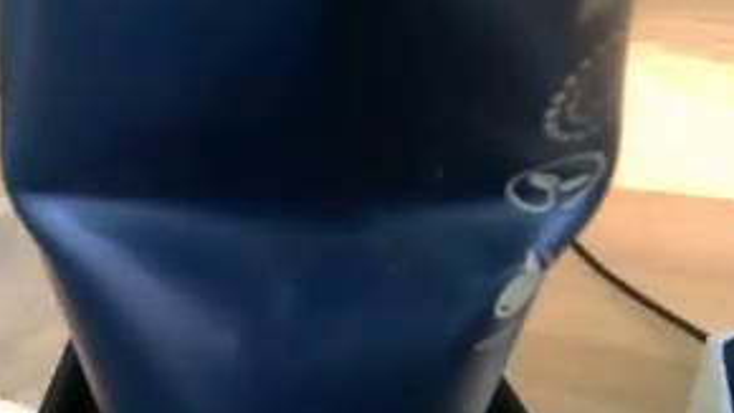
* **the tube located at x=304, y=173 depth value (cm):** 5.1
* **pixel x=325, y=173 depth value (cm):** 5.2
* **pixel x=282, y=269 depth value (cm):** 5.3
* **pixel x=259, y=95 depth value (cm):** 4.9
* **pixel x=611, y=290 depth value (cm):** 55.0
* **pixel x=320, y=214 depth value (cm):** 5.2
